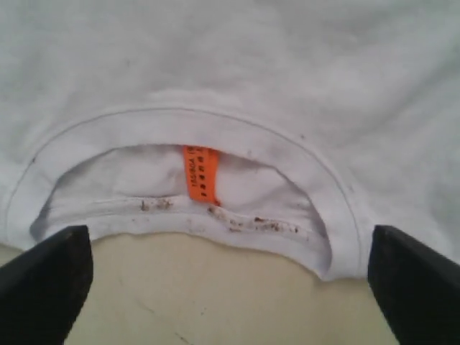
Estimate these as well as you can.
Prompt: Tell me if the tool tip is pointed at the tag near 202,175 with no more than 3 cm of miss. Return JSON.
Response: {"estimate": true}

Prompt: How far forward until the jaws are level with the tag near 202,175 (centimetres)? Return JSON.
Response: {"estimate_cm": 7.0}

